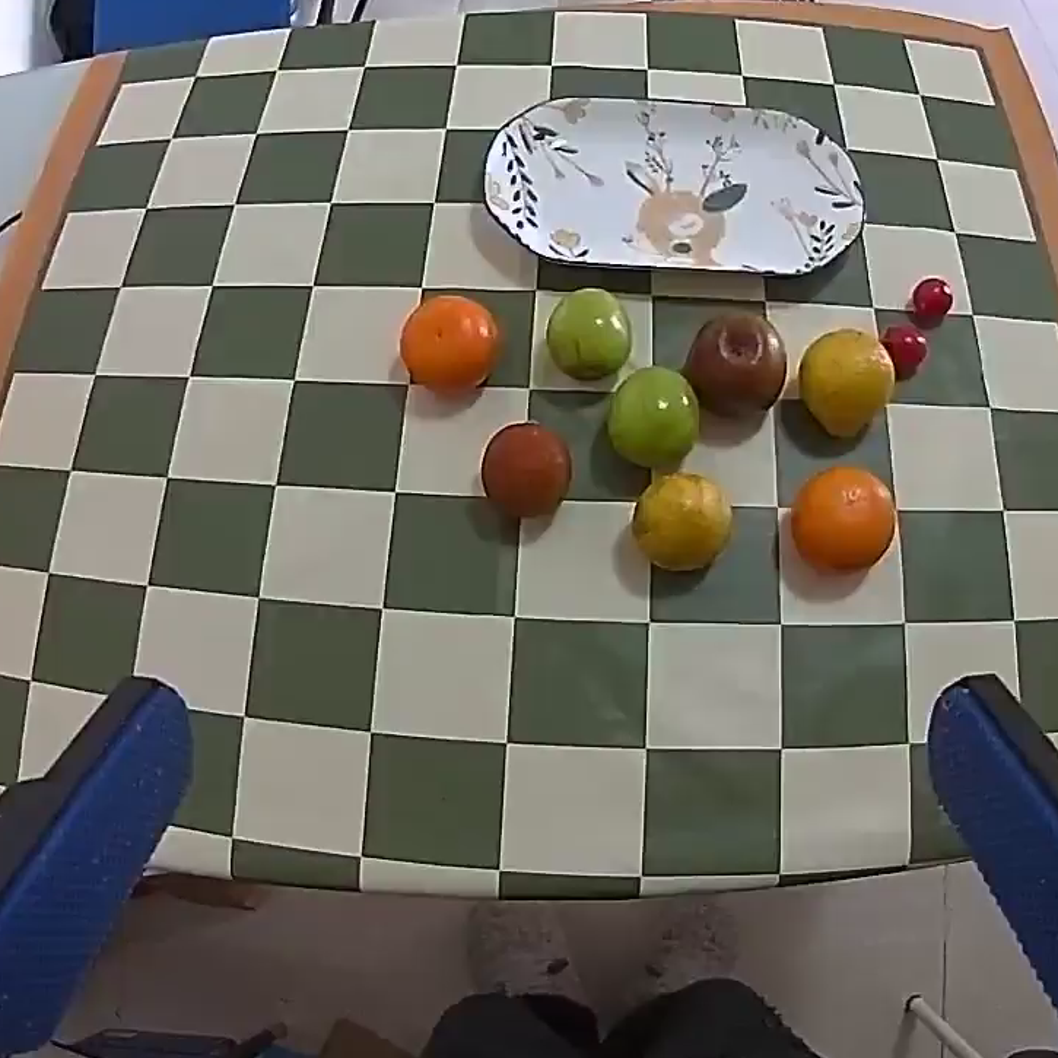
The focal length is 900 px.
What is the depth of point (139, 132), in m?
0.696
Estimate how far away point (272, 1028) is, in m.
0.983
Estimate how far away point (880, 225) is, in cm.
64.2
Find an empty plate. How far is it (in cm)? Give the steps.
Pixel: (676, 186)
Edge pixels: (482, 175), (865, 197)
Span in the image = sqrt((865 - 482)**2 + (197 - 175)**2) = 384 px
True span ~ 28.4 cm
Distance = focal length * true span / span in the image = 900 * 28.4 / 384 = 66.6 cm
